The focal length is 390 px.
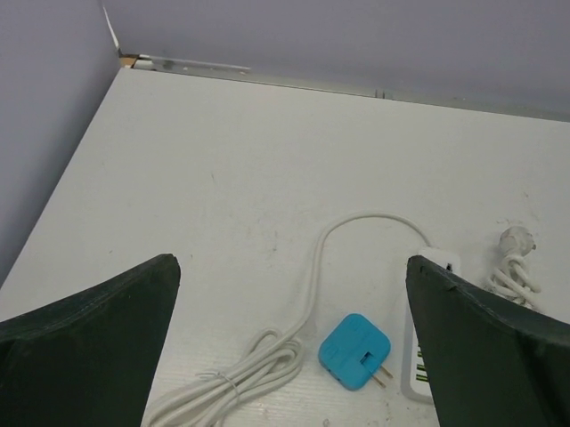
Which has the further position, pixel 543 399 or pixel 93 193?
pixel 93 193

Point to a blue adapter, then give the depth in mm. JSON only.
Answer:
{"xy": [354, 351], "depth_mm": 381}

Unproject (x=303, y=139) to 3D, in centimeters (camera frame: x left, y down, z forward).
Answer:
(-2.7, -10.7, 55.8)

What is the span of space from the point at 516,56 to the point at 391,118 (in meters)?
0.205

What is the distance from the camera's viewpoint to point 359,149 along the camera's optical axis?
550mm

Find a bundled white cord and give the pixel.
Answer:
(513,270)

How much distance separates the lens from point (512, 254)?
395mm

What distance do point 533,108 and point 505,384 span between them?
692 millimetres

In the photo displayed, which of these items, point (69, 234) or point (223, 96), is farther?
point (223, 96)

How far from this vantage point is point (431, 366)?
116 millimetres

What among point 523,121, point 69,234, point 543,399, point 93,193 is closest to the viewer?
point 543,399

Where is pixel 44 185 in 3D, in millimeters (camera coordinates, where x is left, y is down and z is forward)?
(315, -37, 520)

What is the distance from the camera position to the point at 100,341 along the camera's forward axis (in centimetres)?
9.5

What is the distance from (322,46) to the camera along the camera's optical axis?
600 millimetres

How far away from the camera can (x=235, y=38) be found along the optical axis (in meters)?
0.614

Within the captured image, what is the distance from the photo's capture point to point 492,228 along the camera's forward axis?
1.571 ft

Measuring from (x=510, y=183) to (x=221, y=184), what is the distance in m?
0.397

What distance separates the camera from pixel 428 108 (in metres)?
0.598

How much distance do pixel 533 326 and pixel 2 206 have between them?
21.05 inches
